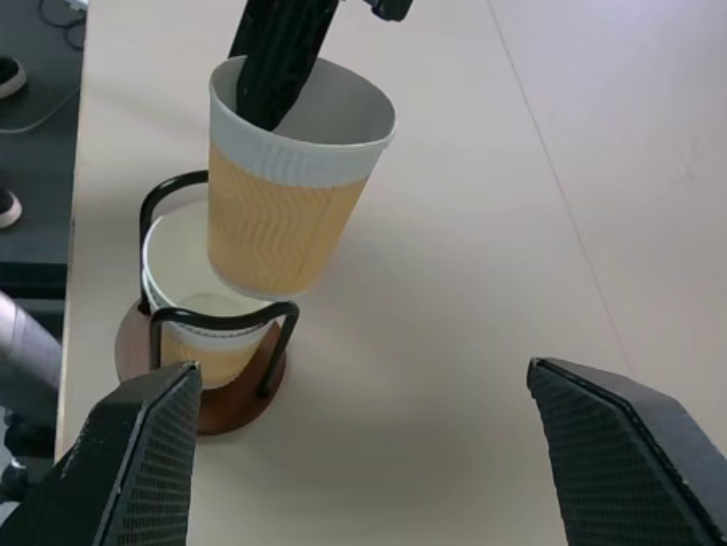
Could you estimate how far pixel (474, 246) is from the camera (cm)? 49 cm
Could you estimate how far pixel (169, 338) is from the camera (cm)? 30 cm
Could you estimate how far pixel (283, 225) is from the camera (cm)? 25 cm
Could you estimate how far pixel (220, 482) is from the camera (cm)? 34 cm
